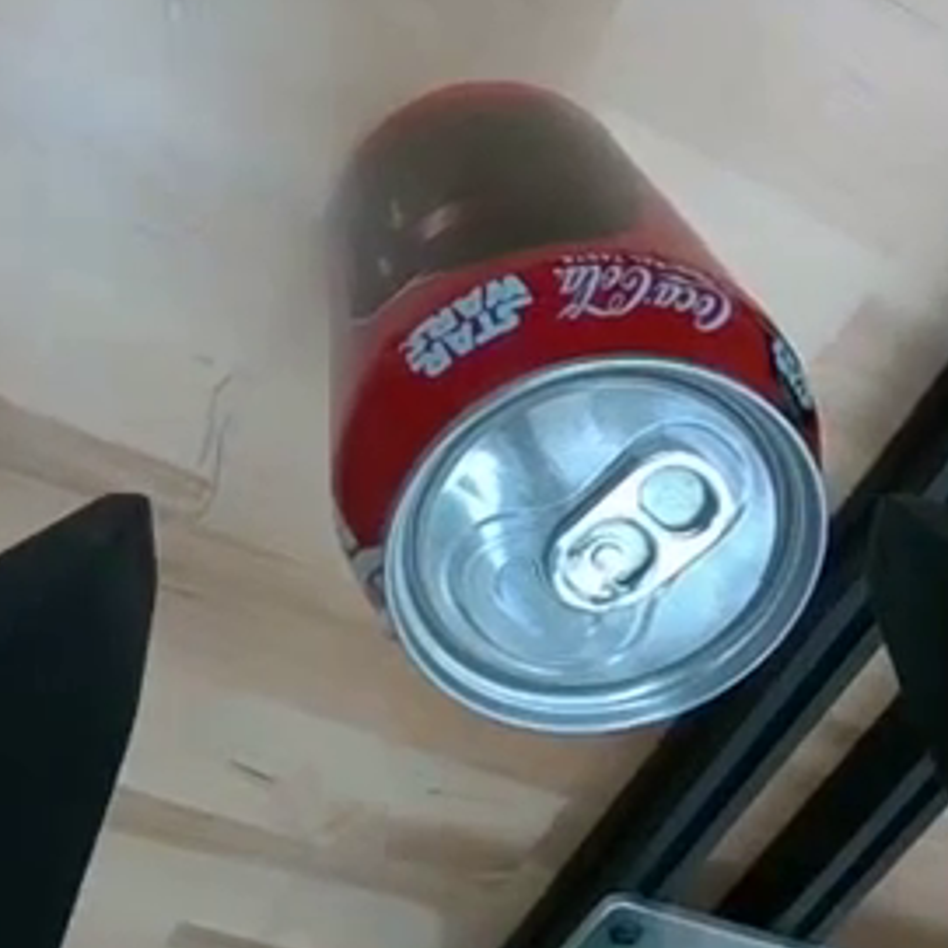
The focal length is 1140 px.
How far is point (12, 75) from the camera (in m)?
0.225
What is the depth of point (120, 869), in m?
0.324
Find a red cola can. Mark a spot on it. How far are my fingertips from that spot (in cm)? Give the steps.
Where the fingertips would meet: pixel (544, 558), depth ≈ 10.9 cm
Red cola can: pixel (575, 435), depth ≈ 13.1 cm
Forward = object depth − fingertip depth = 13.1 − 10.9 = 2.2 cm
Right of the fingertips ≈ 0.6 cm
Down from the fingertips ≈ -1.0 cm
Straight-line distance = √(forward² + right² + down²) = √(2.2² + 0.6² + (-1.0)²) = 2.5 cm
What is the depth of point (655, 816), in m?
0.315
